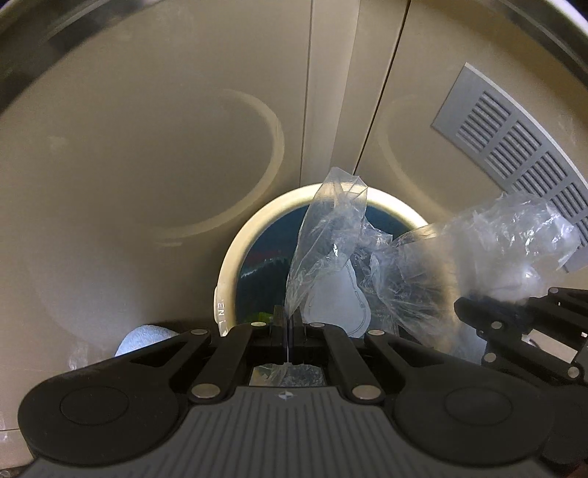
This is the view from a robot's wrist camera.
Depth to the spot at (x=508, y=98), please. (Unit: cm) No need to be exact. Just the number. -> 17
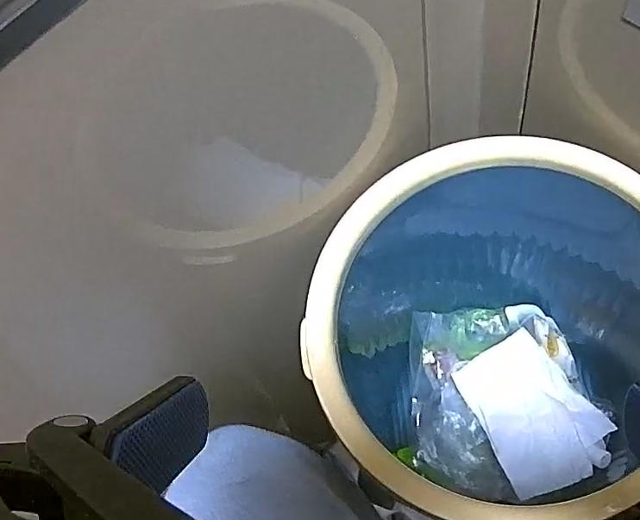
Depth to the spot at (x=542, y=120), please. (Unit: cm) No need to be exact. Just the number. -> 52
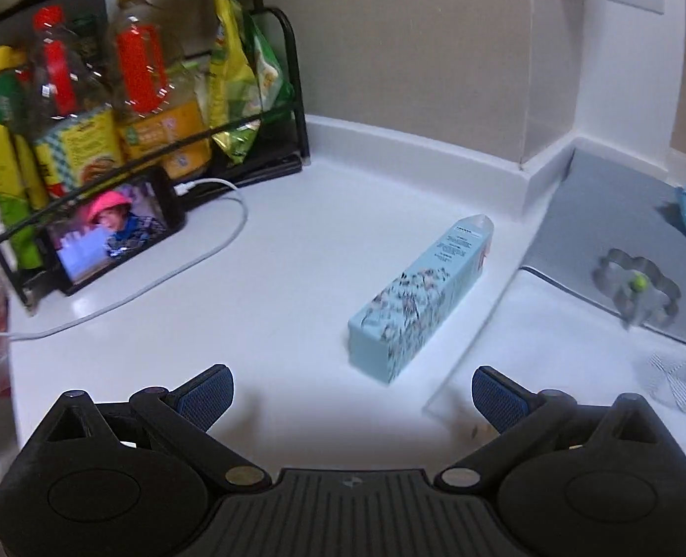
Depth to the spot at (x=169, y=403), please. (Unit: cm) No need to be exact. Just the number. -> 10
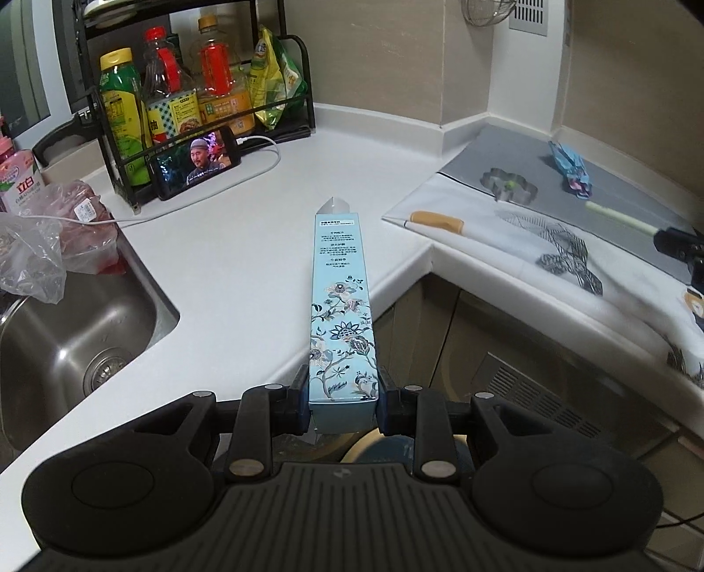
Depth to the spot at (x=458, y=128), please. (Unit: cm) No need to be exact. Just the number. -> 51
